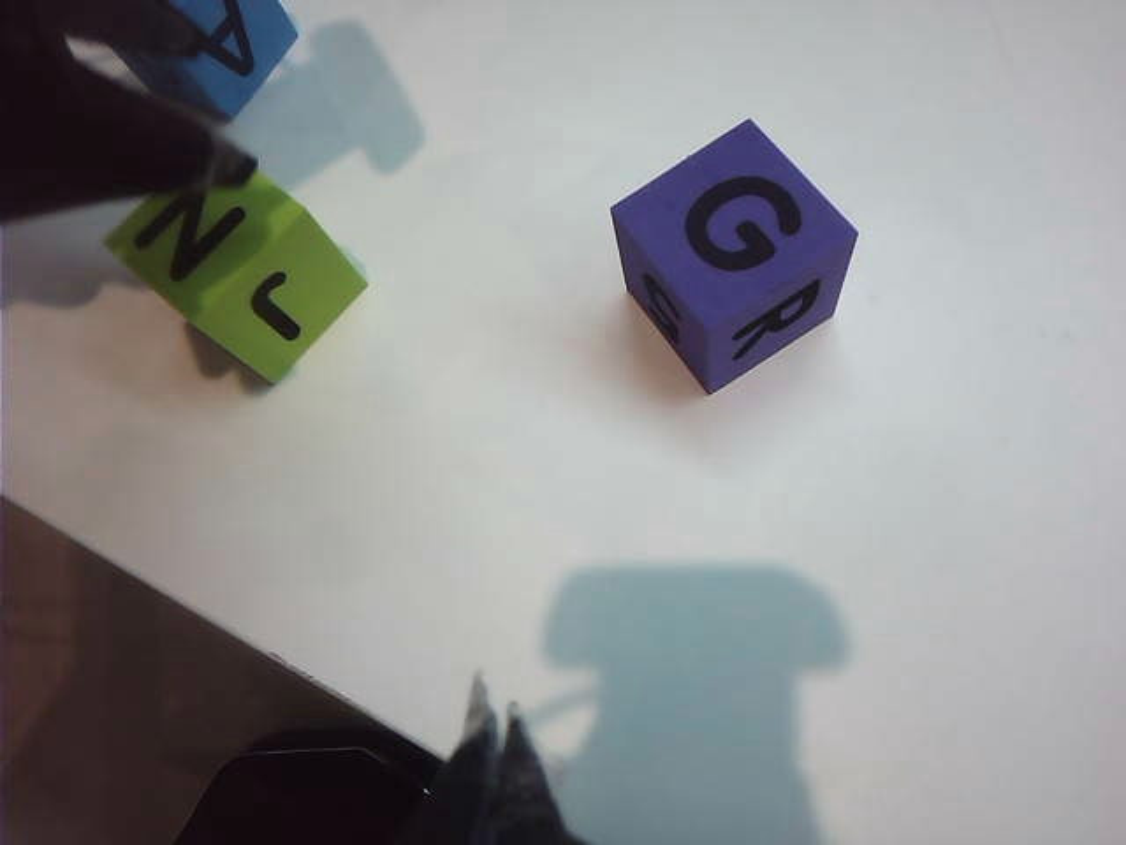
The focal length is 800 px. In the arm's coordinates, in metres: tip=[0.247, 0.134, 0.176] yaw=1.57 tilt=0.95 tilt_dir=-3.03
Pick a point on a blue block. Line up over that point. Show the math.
Blue block: pixel (252, 34)
Where the gripper would land: (625, 743)
Gap right in the image ≈ -0.148 m
Gap up in the image ≈ 0.264 m
Image right, in the arm's axes = (cos(yaw), sin(yaw)) = (cos(1.57), sin(1.57)) = (0.001, 1.000)
Image up, in the arm's axes = (-sin(yaw), cos(yaw)) = (-1.000, 0.001)
Move = gap right × image right + gap up × image up = -0.148 × (0.001, 1.000) + 0.264 × (-1.000, 0.001) = (-0.264, -0.148) m
Target = tip + move = (0.247, 0.134) + (-0.264, -0.148) = (-0.017, -0.014) m
Length of the move = √((-0.264)² + (-0.148)²) = 0.303 m
Lined up to begin with (within 0.02 m)? 0.303 ≥ 0.02, so no
